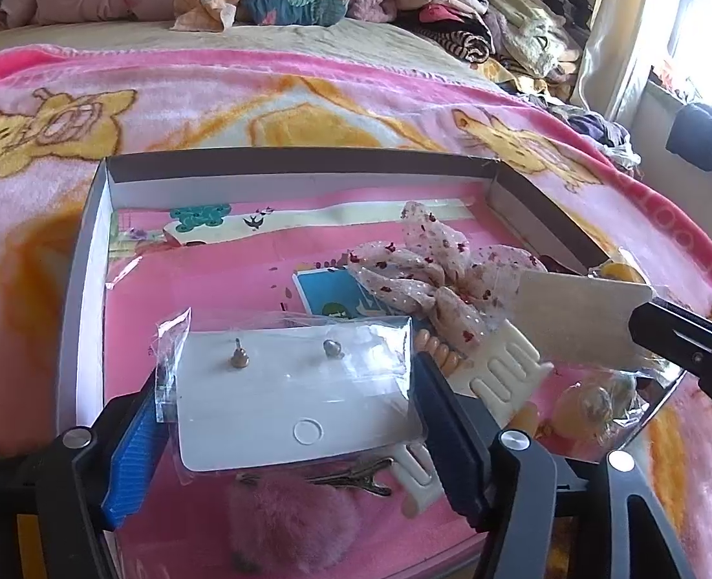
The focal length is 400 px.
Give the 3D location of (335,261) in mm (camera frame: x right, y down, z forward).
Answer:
(-11, -16, 218)

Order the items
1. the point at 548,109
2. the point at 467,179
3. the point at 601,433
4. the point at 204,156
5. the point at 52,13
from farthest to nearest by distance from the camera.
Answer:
the point at 548,109 → the point at 52,13 → the point at 467,179 → the point at 204,156 → the point at 601,433

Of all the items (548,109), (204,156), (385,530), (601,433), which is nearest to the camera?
(385,530)

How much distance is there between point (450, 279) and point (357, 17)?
1478 mm

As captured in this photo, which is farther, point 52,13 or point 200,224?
point 52,13

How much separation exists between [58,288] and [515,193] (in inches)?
12.79

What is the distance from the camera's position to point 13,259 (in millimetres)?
156

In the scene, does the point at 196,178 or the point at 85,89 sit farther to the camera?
the point at 85,89

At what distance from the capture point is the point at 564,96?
1.504 meters

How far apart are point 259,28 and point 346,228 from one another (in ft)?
2.807

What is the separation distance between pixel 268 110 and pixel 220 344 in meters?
0.327

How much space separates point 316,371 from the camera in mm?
106

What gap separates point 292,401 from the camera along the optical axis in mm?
100

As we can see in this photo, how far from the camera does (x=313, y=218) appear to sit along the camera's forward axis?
244mm

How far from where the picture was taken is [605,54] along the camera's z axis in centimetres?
131.3

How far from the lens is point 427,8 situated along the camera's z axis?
4.214ft

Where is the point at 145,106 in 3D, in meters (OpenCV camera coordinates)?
(-0.199, -0.178, 0.317)

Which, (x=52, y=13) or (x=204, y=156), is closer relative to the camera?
(x=204, y=156)

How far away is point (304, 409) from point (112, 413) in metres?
0.049

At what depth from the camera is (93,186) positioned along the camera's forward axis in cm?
16.2

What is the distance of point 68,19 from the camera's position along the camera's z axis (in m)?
0.726

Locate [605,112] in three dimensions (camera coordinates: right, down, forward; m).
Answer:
(1.173, -0.756, 1.420)

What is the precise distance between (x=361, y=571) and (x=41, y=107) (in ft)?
1.548
